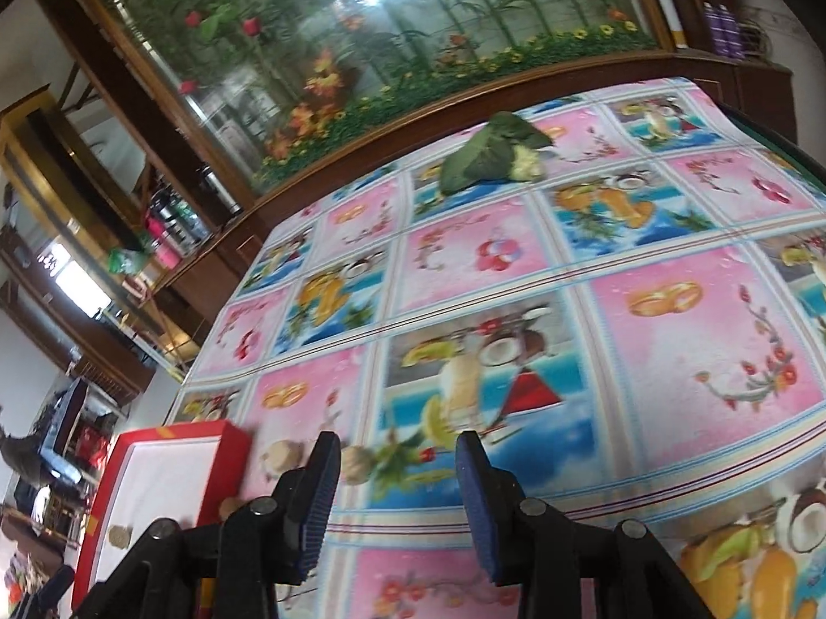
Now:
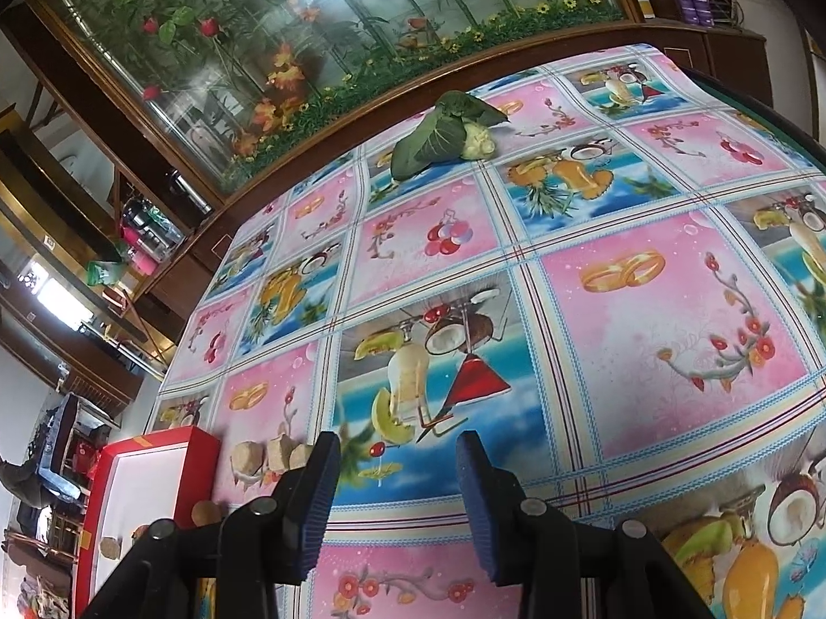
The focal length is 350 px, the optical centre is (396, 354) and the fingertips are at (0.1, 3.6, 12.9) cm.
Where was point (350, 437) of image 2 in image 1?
[399, 442]
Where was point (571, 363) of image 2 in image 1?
[618, 380]
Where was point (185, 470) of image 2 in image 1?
[215, 465]
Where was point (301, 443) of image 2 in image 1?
[346, 445]
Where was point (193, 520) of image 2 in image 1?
[221, 517]
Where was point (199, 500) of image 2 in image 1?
[227, 496]
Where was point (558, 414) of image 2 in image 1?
[606, 427]
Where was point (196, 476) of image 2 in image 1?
[225, 472]
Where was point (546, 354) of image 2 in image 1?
[594, 371]
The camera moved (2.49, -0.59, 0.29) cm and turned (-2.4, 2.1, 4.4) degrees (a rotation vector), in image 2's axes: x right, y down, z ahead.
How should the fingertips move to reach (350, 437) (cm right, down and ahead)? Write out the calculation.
Match in image 1: (399, 442)
Lens distortion: small
With the camera's turn undone = (399, 442) rotated by (2.4, -2.1, -4.4) degrees = (392, 427)
Shift in x = 392 - 350 = 42 px
Pixels from centre = 392 - 396 = -4 px
Depth = (focal length · move right - pixels from centre · move ahead) / shift = (350 · 2.49 - (-4) · 0.29) / 42 = (871.5 - (-1.16)) / 42 = 872.66 / 42 = 20.8 cm
Right of the camera ≈ -2.8 cm
Down from the camera ≈ 5.1 cm
Offset = (right, down, depth) - fingertips = (-2.8, 5.1, 20.8) - (0.1, 3.6, 12.9) = (-2.9, 1.5, 7.9) cm
Is that point where the fingertips would close? no
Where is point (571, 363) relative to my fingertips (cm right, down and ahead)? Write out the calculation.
Match in image 1: (618, 380)
Lens distortion: too large to triangulate
Depth ≈ 15.2 cm
Right of the camera ≈ 8.4 cm
Down from the camera ≈ 0.4 cm
Offset = (right, down, depth) - fingertips = (8.4, 0.4, 15.2) - (0.1, 3.6, 12.9) = (8.3, -3.2, 2.3) cm
Is that point where the fingertips would close? no
